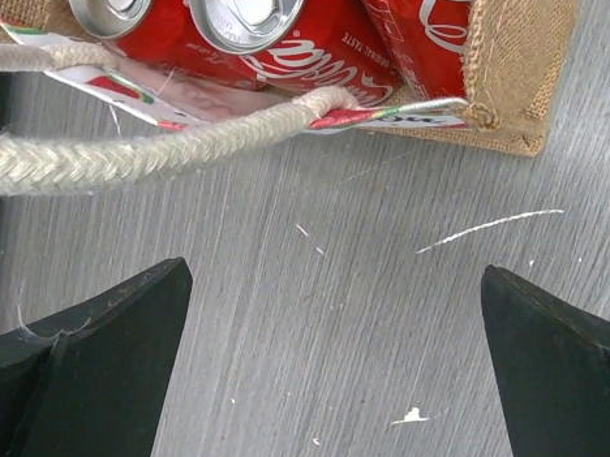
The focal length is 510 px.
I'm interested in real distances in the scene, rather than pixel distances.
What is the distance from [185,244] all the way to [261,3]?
0.211 m

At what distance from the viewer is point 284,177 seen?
1.055 ft

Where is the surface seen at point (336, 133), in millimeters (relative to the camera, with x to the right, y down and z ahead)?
(19, -57, 302)

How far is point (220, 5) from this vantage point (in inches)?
7.68

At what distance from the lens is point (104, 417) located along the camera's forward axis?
10.1 cm

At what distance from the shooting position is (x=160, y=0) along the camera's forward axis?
212mm

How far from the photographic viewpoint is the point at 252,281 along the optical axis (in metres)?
0.340

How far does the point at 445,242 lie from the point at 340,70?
0.118 m

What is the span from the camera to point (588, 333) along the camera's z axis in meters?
0.090

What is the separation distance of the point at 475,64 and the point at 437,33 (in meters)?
0.043

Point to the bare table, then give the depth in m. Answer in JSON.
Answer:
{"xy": [355, 330], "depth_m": 0.308}

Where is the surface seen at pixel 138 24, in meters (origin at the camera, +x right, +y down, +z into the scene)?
(-0.069, -0.086, 0.216)

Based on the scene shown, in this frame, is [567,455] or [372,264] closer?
[567,455]

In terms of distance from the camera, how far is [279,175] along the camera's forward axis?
323mm

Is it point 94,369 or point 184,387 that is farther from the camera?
point 184,387

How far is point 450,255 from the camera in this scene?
0.277 m

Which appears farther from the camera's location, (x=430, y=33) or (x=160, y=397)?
(x=430, y=33)

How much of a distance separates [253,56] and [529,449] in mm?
157
